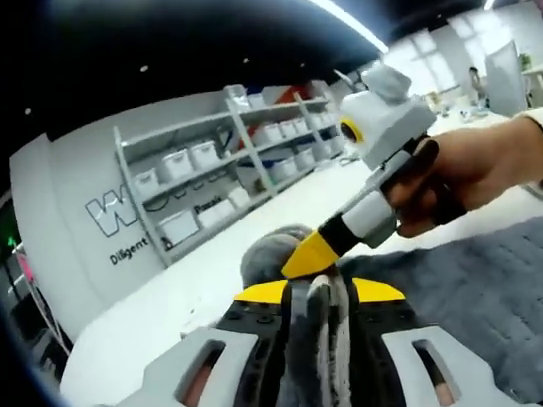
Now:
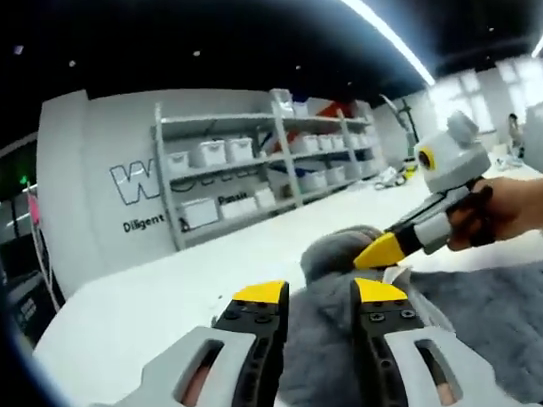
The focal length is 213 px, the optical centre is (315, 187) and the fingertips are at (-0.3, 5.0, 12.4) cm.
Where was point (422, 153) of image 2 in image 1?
[344, 125]
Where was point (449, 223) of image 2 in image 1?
[388, 203]
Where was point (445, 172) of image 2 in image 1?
[375, 140]
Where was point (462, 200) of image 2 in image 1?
[400, 169]
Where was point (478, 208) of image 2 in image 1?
[428, 175]
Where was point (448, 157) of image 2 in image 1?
[375, 121]
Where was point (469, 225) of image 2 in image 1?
[421, 199]
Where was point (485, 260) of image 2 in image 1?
[453, 229]
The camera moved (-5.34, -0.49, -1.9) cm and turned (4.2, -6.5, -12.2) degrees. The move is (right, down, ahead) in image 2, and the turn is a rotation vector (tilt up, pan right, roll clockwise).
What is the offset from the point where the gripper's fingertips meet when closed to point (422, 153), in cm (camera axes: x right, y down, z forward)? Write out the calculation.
In image 1: (344, 125)
Lens distortion: too large to triangulate
Depth ~ 22.3 cm
Right of the camera ~ 12.4 cm
Down from the camera ~ -3.9 cm
From the fingertips = (right, down, depth) - fingertips = (12.4, -3.9, 22.3) - (-0.3, 5.0, 12.4) = (12.7, -8.9, 9.9) cm
Between the fingers? no
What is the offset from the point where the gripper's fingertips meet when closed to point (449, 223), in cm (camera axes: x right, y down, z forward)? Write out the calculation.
In image 1: (388, 203)
Lens distortion: too large to triangulate
Depth ~ 17.1 cm
Right of the camera ~ 12.7 cm
Down from the camera ~ 3.4 cm
From the fingertips = (right, down, depth) - fingertips = (12.7, 3.4, 17.1) - (-0.3, 5.0, 12.4) = (13.0, -1.6, 4.7) cm
Between the fingers? no
